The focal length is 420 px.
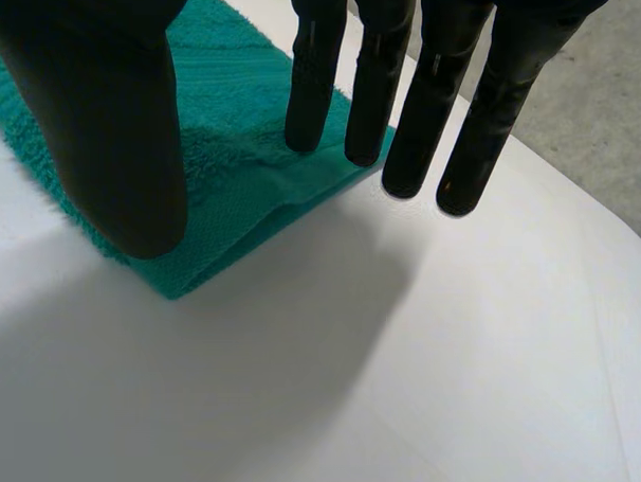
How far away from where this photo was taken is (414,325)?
6.28 inches

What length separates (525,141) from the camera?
566 millimetres

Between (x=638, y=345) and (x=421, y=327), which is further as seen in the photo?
(x=638, y=345)

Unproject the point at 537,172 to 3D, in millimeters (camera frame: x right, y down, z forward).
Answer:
(252, -80, 482)

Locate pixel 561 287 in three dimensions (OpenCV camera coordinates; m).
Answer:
(0.145, 0.028, 0.252)

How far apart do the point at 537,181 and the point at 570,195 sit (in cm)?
6.9

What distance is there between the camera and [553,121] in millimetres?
543

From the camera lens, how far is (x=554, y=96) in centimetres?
53.2

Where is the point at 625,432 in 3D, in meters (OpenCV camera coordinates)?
(0.138, 0.087, 0.191)

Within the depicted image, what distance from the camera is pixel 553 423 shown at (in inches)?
6.55

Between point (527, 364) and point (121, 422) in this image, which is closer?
point (121, 422)

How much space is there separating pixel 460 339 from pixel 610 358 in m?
0.12

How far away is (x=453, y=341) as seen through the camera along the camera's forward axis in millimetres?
165

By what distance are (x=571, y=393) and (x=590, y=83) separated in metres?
0.47

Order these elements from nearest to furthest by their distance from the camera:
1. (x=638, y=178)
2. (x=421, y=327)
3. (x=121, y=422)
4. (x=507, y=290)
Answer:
(x=121, y=422) → (x=421, y=327) → (x=507, y=290) → (x=638, y=178)

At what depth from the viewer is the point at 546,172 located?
1.663ft

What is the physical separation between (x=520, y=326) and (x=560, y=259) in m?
0.12

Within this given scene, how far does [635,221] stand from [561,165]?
4.72 inches

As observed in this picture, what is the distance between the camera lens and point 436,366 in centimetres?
15.2

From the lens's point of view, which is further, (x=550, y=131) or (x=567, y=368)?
(x=550, y=131)

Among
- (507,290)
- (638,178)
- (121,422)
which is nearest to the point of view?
(121,422)

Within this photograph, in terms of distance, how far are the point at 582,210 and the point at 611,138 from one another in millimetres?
142

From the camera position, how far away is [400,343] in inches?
5.90
